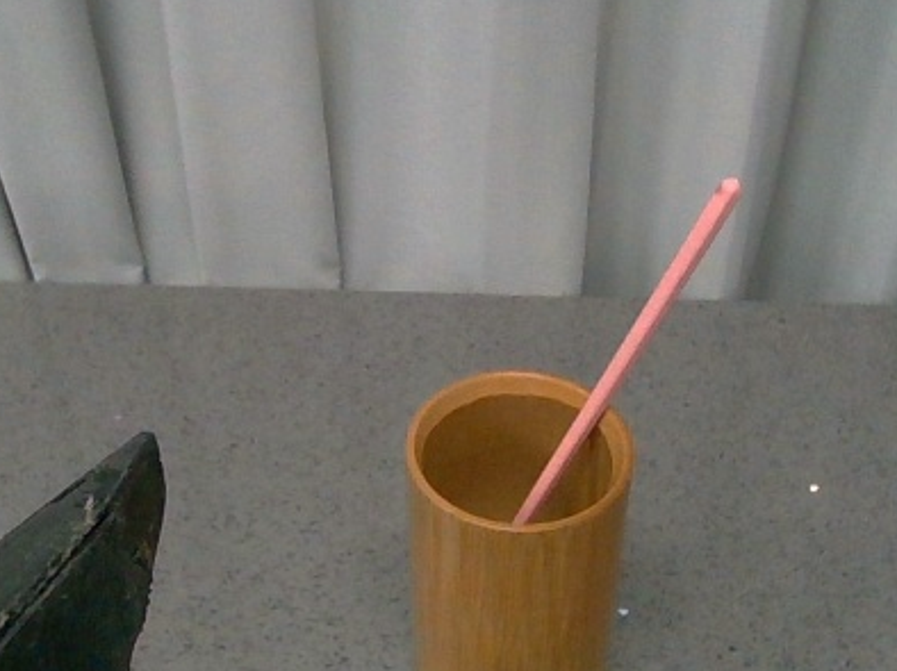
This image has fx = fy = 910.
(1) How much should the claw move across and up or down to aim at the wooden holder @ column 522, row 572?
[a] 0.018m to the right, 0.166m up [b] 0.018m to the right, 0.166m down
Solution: [b]
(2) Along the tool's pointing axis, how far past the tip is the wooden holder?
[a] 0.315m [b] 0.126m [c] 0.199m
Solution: [b]
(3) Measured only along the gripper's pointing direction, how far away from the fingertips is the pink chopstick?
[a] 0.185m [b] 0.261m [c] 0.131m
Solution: [a]
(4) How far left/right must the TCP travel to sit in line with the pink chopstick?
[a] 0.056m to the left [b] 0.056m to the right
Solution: [b]
